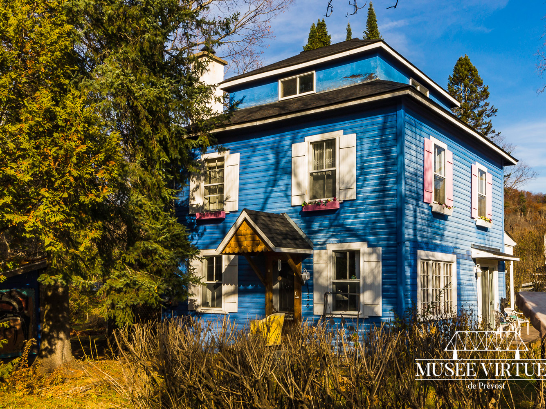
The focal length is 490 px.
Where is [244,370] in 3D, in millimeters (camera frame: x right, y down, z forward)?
(-298, 1758, 5151)

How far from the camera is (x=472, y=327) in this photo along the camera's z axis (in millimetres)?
9469

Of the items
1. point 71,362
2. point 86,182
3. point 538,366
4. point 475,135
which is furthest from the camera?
point 475,135

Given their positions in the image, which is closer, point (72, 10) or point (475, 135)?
point (72, 10)

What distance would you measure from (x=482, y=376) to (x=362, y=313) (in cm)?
625

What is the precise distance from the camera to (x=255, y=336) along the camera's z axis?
5445 millimetres

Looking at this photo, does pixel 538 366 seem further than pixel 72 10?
No

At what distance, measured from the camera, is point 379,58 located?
14013 mm

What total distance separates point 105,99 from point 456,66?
28.8m

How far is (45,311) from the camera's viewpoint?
10.8m

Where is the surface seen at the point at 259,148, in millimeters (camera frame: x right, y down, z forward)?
(-384, -1545, 13452)

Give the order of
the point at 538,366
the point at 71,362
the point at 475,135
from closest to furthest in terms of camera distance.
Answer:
the point at 538,366 → the point at 71,362 → the point at 475,135

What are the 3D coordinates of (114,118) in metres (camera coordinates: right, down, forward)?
(-3.76, -2.04, 11.55)

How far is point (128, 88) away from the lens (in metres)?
11.1

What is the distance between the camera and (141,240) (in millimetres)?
11354

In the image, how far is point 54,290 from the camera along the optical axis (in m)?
10.9

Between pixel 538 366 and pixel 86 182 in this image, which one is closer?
pixel 538 366

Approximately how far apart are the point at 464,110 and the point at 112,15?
27.3 m

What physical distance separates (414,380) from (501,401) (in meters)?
1.79

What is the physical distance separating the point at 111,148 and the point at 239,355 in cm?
548

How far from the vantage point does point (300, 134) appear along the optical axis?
41.8ft

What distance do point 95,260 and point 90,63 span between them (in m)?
5.35

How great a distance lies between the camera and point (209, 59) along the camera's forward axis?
1368cm
